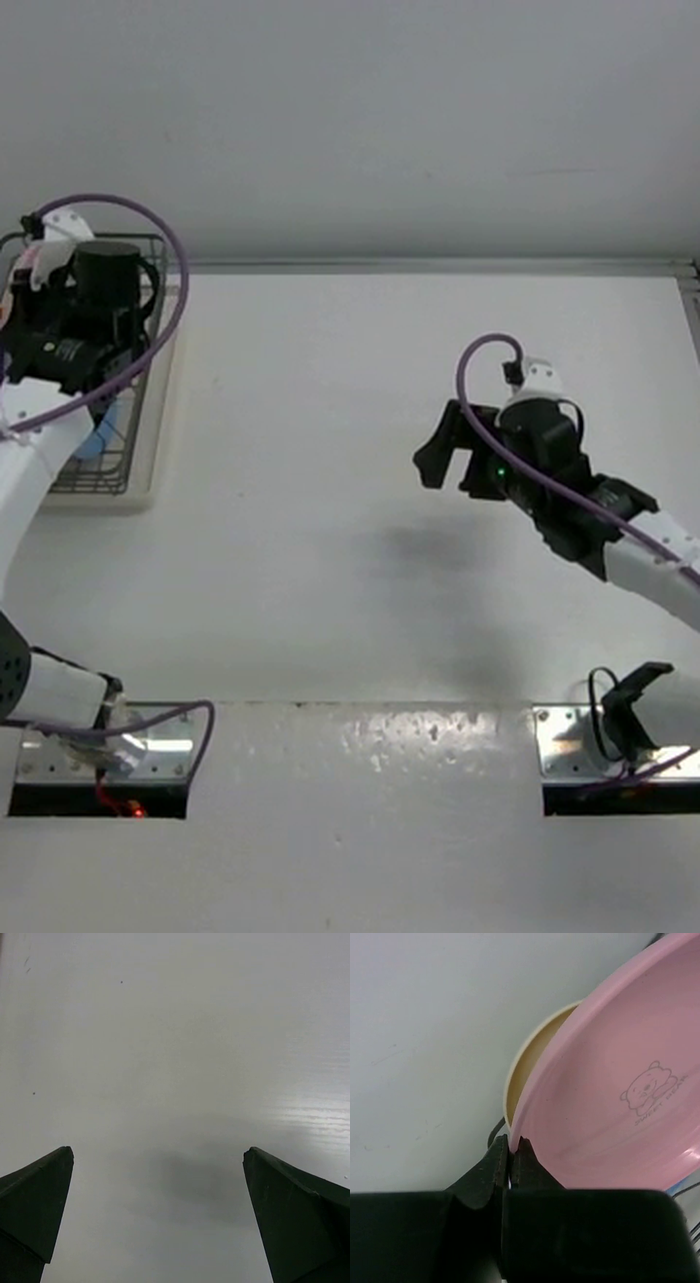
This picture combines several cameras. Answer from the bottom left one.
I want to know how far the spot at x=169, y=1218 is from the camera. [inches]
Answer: The camera is 11.8 in from the spot at x=169, y=1218.
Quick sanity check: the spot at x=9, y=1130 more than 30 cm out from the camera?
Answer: Yes.
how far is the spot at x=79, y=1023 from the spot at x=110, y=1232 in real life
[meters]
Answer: Around 0.263 m, point to point.
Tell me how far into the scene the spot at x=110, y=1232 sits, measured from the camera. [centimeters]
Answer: Looks like 32.5 cm.
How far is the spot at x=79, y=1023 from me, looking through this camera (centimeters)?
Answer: Somewhere near 37.0 cm.
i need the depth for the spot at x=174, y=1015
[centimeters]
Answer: Around 32.0 cm.
